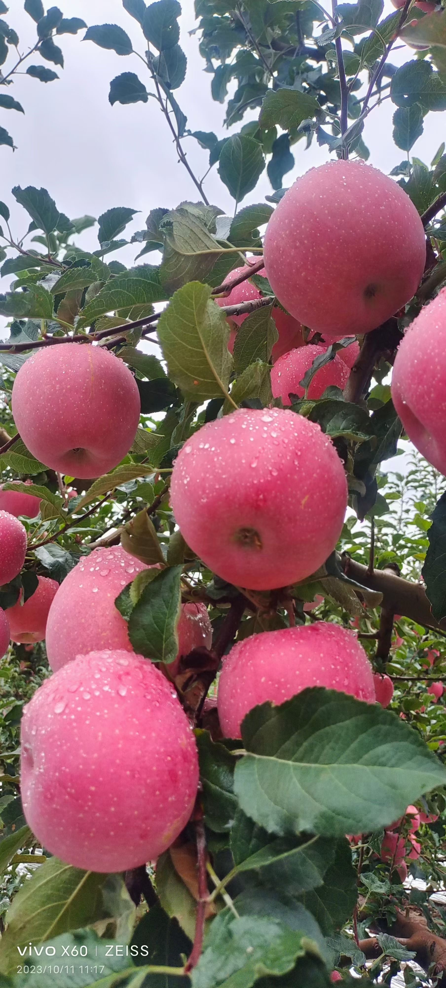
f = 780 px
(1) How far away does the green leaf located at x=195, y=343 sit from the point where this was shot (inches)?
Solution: ~17.6 inches
